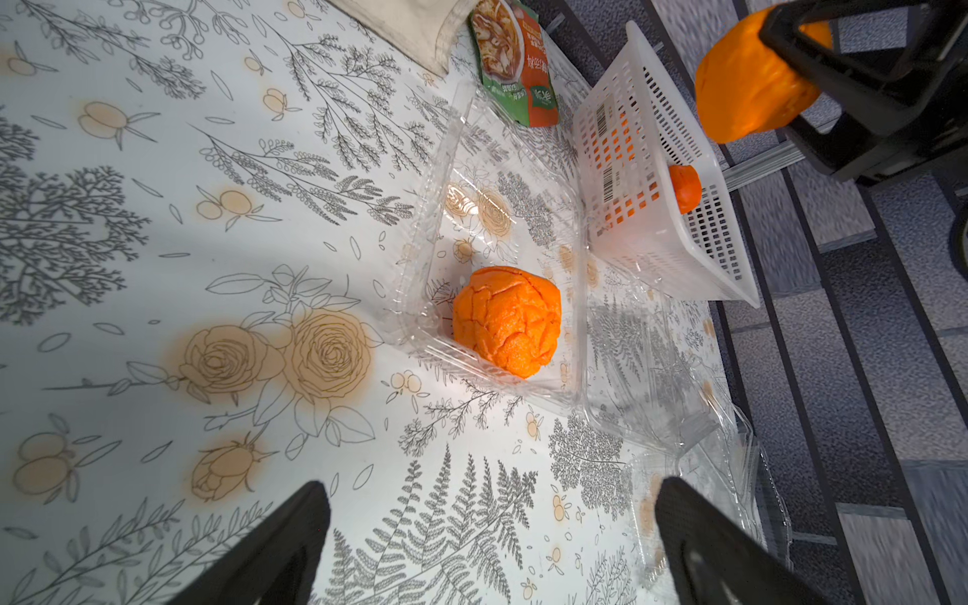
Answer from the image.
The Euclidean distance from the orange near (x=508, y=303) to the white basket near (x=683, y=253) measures 21.3 cm.
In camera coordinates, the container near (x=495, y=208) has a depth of 29.0 cm.
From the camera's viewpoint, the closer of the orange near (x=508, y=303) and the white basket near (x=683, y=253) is the orange.
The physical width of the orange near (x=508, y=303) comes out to 6.4 cm.
